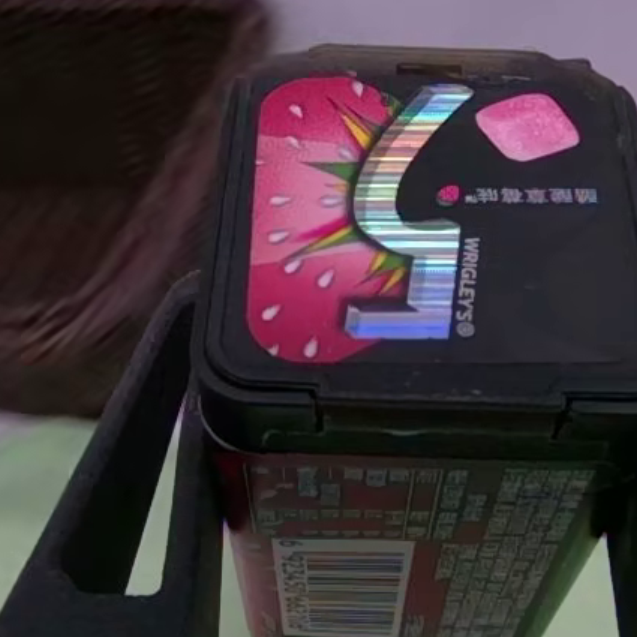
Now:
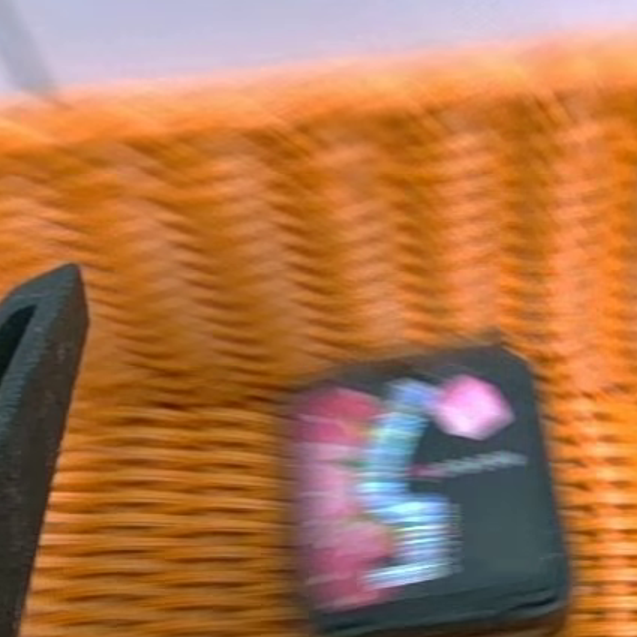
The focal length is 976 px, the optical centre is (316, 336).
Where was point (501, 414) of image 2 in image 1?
moved
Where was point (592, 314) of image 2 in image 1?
out of view
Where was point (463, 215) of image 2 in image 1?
out of view
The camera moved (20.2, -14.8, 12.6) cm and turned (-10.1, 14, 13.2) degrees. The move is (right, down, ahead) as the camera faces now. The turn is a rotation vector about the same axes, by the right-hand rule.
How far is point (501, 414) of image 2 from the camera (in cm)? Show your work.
In image 1: it moved, so can't triangulate
Estimated depth ≈ 14.7 cm
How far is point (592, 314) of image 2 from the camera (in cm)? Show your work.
In image 1: out of view, so can't triangulate
Estimated depth ≈ 22.6 cm
